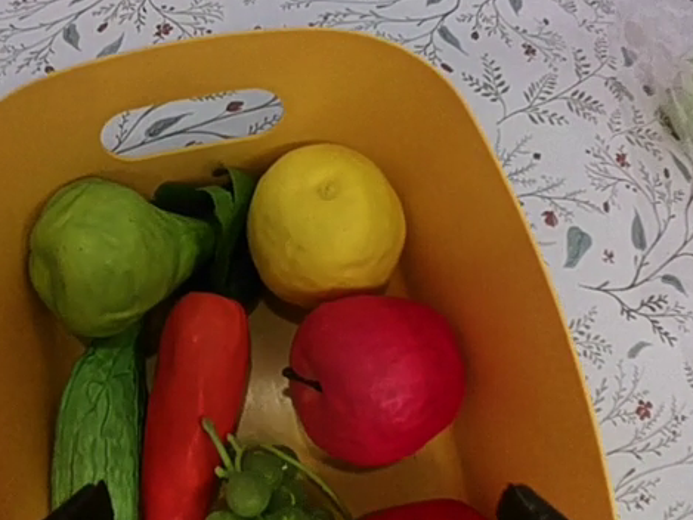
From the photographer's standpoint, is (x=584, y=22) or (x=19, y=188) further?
(x=584, y=22)

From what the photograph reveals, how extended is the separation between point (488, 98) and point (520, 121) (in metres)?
0.028

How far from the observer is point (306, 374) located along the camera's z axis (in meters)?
0.207

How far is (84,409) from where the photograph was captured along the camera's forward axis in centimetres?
18.9

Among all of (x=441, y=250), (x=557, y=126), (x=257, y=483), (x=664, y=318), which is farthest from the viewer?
(x=557, y=126)

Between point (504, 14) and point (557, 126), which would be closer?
point (557, 126)

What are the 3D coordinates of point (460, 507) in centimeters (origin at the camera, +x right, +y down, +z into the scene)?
(4.9, 10.2, 18.8)

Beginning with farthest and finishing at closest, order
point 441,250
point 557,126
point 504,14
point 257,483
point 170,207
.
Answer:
point 504,14 > point 557,126 > point 170,207 > point 441,250 > point 257,483

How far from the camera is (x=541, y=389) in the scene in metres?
0.166

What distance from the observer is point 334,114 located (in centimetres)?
22.1

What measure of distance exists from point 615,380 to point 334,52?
24.7cm

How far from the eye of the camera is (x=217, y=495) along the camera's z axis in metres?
0.193

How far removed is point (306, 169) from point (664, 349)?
0.262 meters

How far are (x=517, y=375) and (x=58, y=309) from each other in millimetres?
186

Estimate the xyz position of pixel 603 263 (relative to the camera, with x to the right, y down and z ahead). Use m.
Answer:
(0.170, 0.002, 0.304)

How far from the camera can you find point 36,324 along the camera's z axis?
0.664 ft

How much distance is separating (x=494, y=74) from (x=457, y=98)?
0.196 metres

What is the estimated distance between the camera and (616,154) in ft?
1.120

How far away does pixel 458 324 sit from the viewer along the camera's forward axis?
0.702ft

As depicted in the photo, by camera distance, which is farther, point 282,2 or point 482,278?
point 282,2

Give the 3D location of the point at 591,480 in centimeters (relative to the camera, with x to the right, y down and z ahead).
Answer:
(8.2, 7.2, 14.2)

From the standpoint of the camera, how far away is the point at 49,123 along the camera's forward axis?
0.571 feet
